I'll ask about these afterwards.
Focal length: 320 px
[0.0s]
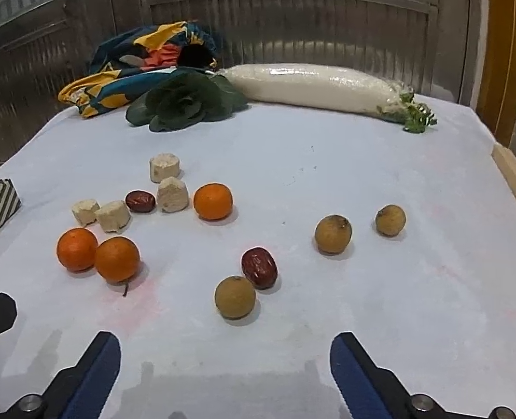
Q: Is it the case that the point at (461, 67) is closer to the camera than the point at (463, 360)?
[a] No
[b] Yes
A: a
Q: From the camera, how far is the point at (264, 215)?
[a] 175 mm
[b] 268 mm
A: b
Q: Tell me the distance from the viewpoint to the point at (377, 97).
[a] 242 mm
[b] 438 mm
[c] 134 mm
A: b
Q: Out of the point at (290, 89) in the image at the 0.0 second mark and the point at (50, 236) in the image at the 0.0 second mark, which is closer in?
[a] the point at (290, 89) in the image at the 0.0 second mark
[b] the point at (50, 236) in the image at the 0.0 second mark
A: b
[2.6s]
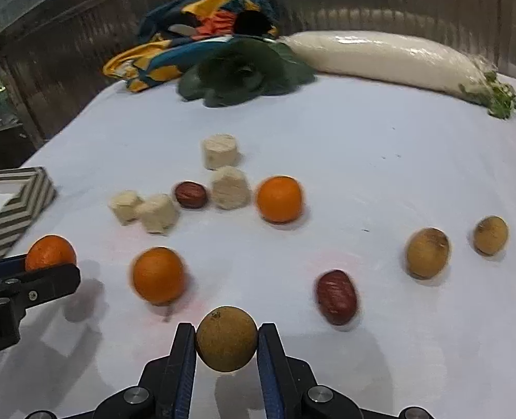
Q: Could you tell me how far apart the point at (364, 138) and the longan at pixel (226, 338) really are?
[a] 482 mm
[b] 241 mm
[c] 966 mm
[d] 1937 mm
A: b
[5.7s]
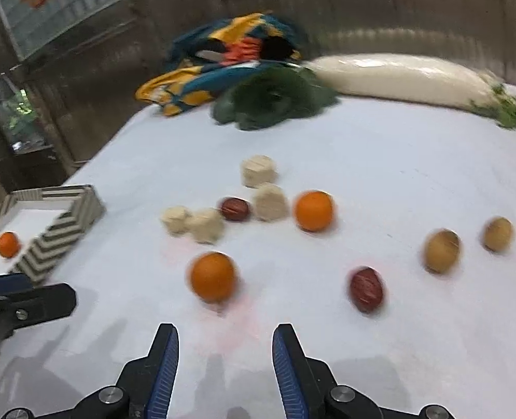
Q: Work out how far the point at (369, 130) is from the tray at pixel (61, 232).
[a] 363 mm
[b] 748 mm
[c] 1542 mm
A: a
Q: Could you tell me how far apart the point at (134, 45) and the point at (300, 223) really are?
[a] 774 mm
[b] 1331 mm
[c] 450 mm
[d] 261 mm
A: a
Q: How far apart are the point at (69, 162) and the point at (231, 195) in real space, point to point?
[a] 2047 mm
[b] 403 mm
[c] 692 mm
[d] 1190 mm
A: d
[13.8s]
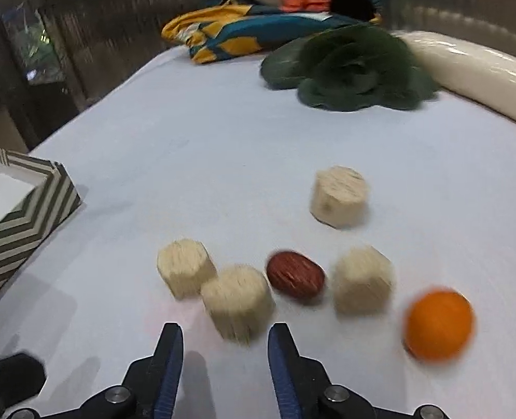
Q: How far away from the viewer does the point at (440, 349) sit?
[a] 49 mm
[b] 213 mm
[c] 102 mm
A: c
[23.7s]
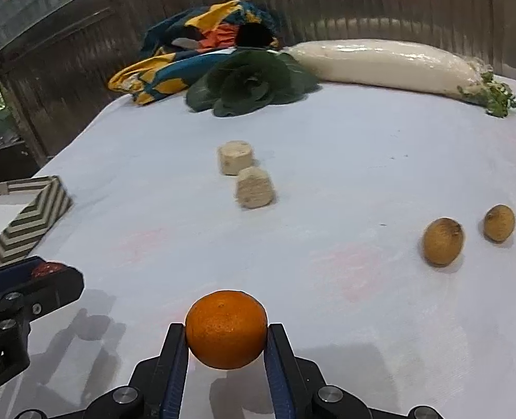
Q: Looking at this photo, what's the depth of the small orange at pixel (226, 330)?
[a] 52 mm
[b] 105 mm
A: b
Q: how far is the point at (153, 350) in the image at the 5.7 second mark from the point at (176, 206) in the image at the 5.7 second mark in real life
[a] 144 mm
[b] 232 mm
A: b
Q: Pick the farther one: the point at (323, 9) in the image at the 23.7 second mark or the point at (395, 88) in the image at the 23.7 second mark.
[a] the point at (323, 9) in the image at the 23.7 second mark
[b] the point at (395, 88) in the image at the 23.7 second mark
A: a
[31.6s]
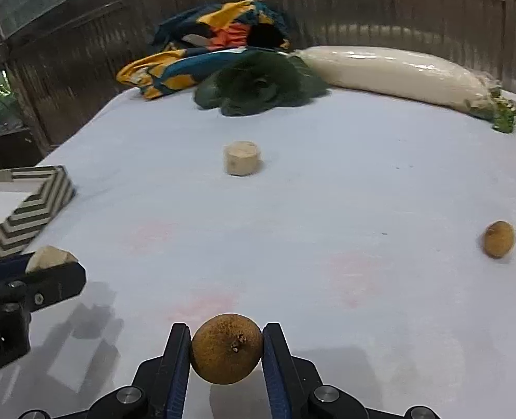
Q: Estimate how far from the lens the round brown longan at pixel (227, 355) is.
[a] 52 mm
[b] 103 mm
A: b
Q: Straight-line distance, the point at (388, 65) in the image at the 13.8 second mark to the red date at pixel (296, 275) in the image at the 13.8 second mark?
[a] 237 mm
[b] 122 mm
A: a
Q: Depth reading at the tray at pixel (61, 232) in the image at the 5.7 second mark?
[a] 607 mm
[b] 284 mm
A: b
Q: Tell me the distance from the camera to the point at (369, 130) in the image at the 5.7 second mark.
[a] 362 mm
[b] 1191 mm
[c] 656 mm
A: a
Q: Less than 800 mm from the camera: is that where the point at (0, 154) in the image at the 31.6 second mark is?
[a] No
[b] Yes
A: a
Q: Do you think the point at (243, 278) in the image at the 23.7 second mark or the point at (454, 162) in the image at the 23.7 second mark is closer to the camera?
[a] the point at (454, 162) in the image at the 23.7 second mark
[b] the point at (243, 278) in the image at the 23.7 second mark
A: b
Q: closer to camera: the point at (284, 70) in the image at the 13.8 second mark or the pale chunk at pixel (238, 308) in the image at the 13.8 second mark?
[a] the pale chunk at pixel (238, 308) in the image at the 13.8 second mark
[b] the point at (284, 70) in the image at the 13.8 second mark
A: a
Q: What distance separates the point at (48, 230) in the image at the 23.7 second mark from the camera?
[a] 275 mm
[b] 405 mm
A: a
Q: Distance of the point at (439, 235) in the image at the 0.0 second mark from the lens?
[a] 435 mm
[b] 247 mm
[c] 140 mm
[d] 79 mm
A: b
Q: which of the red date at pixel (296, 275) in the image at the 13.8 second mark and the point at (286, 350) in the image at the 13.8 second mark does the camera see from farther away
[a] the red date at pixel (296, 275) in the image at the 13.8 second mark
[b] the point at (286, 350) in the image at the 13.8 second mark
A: a
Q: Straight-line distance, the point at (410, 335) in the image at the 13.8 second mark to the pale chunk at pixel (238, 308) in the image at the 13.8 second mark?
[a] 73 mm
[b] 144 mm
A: a
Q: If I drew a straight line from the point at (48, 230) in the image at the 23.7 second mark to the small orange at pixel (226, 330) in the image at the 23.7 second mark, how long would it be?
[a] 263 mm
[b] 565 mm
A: a
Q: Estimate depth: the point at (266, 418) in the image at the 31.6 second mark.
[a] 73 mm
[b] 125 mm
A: b
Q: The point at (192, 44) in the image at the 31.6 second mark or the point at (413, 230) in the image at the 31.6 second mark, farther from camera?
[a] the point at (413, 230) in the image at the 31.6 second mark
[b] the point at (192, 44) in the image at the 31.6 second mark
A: b
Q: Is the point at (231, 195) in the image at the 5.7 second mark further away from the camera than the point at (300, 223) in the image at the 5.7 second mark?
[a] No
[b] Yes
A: b
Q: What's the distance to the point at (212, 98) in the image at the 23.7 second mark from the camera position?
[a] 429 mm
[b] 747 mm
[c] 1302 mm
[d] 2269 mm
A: a
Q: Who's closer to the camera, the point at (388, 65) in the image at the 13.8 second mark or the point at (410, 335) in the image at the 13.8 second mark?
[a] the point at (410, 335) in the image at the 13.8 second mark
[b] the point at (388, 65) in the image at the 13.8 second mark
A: a
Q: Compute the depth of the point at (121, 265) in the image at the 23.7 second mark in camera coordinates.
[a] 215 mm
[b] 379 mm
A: a
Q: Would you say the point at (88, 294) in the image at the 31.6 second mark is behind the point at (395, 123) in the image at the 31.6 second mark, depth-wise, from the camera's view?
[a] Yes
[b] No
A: b
